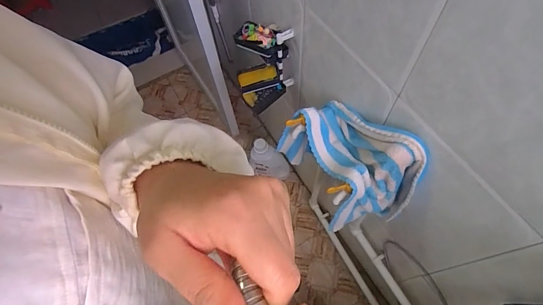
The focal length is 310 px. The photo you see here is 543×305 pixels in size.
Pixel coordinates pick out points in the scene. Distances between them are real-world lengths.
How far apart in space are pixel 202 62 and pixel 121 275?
1.666m

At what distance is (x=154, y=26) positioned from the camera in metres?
1.757

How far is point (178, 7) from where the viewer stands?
4.955 feet

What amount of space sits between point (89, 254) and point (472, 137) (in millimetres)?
494

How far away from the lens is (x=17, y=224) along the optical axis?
0.171 m

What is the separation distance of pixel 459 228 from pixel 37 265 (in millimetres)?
638

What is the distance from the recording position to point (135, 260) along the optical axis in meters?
0.232

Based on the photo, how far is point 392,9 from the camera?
46.3 centimetres

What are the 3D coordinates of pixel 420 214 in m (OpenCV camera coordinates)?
(0.327, 0.136, 0.681)

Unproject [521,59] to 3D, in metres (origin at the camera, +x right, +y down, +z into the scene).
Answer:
(0.269, -0.100, 0.333)

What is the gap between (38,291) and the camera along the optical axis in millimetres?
168

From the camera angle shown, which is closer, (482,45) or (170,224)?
(170,224)

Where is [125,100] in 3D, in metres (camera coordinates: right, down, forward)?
(-0.159, -0.057, 0.337)

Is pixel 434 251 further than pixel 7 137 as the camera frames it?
Yes

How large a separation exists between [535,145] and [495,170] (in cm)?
7.7

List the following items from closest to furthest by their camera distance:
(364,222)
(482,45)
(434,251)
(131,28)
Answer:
1. (482,45)
2. (434,251)
3. (364,222)
4. (131,28)

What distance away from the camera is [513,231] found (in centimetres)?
46.6

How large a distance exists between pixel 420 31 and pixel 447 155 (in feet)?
0.688

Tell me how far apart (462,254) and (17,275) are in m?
0.696

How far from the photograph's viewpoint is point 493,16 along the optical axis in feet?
1.106

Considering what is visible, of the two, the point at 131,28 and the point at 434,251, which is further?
the point at 131,28

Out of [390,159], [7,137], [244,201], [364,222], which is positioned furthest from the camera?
[364,222]

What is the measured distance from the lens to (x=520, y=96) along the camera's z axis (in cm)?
36.0
